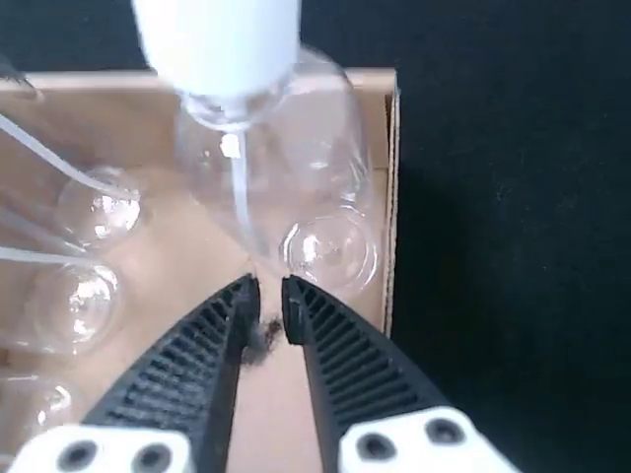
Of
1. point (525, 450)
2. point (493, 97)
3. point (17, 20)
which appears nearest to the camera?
point (525, 450)

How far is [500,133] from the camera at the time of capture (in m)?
0.201

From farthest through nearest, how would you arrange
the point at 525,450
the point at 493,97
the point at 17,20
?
the point at 17,20
the point at 493,97
the point at 525,450

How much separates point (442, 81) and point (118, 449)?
0.202 meters

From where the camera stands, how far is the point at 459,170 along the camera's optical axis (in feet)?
0.652

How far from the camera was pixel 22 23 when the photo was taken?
0.294m

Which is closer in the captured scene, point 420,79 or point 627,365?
point 627,365

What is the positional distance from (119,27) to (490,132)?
22.2cm

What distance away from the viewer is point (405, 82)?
8.65 inches

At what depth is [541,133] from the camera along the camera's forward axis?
0.648 feet

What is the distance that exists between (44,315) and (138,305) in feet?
0.154

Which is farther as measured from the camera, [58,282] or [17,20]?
[17,20]

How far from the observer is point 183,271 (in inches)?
7.95

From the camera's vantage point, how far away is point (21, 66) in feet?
0.919

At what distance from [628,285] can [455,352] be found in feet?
0.228

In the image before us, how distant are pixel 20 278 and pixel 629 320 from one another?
0.259 metres

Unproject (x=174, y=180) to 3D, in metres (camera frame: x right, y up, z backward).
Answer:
(-0.067, 0.025, -0.221)

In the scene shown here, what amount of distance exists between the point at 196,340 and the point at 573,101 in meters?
0.191

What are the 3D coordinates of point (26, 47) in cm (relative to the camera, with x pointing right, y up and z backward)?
(-18.0, 11.7, -28.4)

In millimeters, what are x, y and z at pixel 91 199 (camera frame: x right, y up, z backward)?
(-109, 16, -223)

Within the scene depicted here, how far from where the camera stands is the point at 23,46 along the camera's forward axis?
285 millimetres

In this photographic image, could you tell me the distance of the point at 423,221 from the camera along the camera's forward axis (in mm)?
194

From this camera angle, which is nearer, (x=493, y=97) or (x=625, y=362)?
(x=625, y=362)
